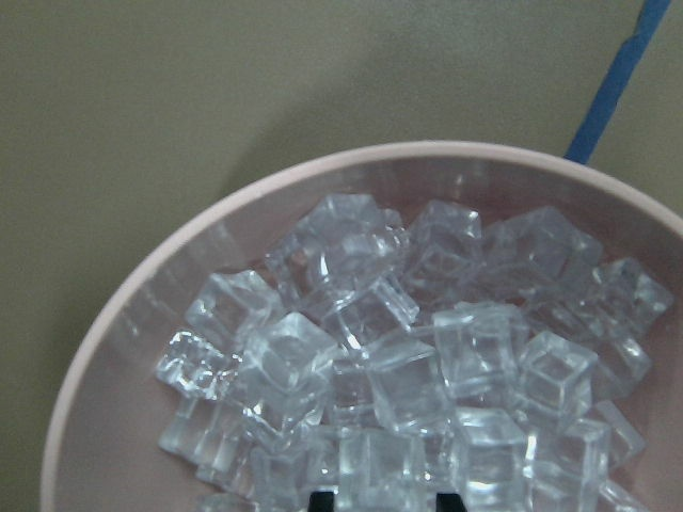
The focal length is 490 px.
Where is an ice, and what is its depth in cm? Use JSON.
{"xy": [380, 463], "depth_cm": 15.3}
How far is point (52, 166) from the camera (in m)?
0.212
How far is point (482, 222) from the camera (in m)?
0.165
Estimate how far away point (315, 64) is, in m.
0.206
